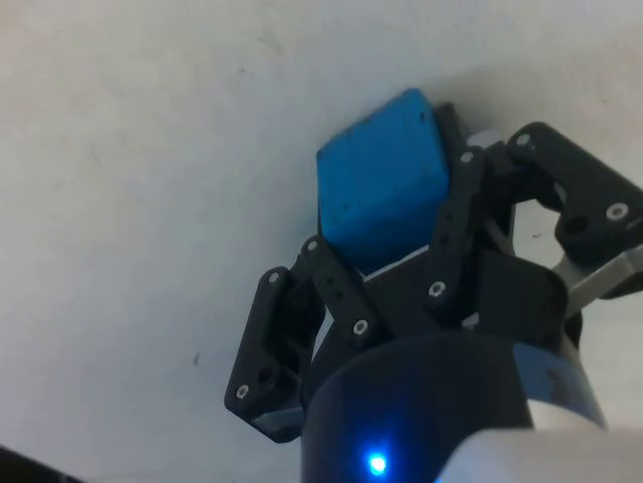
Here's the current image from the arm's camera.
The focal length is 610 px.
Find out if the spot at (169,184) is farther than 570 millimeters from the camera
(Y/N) N
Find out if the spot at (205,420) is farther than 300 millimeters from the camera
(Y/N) Y
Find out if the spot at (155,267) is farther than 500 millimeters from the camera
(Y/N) N
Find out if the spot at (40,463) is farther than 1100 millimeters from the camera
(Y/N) N
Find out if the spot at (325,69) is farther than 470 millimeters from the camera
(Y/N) N
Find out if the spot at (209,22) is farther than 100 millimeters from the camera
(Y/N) Y
